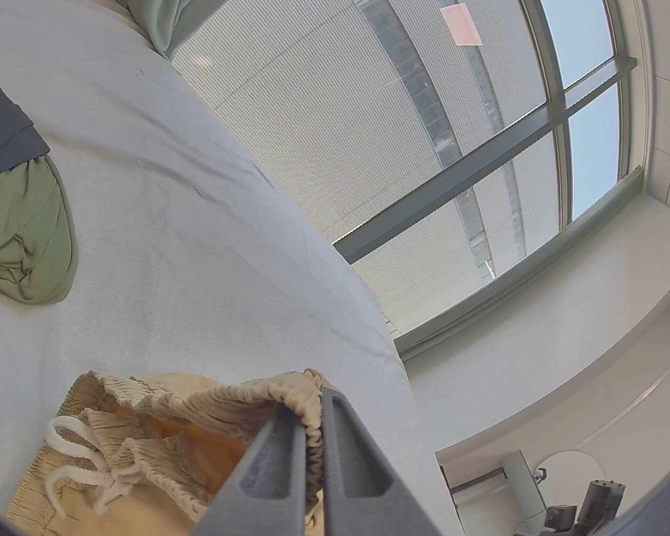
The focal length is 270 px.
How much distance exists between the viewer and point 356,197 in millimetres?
1458

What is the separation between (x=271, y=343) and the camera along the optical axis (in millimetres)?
463

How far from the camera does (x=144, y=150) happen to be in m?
0.384

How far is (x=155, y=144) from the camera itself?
42.7 cm

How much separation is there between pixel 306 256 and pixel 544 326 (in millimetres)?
1801

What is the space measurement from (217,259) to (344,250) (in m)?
1.141

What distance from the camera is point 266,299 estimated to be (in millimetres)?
529

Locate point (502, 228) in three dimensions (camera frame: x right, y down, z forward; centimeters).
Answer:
(114.2, -25.5, 170.1)

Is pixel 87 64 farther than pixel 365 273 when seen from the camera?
No

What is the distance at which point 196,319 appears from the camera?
33.4 centimetres

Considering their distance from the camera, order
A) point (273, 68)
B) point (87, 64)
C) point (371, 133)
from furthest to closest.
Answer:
point (371, 133) > point (273, 68) > point (87, 64)

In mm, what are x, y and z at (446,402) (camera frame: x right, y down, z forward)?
(791, 948, 1778)

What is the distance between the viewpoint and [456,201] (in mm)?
1481

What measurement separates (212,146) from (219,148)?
0.152ft

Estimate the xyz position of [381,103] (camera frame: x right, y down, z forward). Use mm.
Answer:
(231, -763, 1146)

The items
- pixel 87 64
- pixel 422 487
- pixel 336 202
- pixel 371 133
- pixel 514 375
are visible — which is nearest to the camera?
pixel 87 64

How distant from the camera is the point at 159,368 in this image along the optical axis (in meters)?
0.247

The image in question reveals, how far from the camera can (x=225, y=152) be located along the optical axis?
752mm

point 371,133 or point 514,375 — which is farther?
point 514,375

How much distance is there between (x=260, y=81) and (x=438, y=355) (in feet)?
6.783

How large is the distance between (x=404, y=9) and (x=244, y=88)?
2.573 feet

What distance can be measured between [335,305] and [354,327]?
12.6 centimetres

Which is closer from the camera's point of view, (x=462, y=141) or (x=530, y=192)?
(x=462, y=141)
